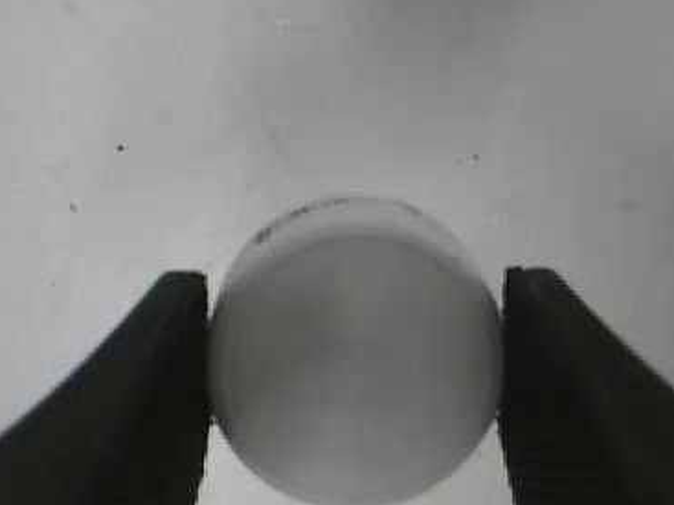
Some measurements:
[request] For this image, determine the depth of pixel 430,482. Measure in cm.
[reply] 12.3 cm
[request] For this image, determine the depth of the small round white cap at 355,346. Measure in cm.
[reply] 11.9 cm
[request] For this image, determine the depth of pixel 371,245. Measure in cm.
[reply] 11.7 cm
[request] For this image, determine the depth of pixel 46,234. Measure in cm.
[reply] 19.8 cm
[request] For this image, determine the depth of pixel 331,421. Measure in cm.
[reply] 12.2 cm
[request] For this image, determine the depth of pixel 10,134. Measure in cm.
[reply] 19.3 cm
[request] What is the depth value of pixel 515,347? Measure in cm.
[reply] 11.0 cm
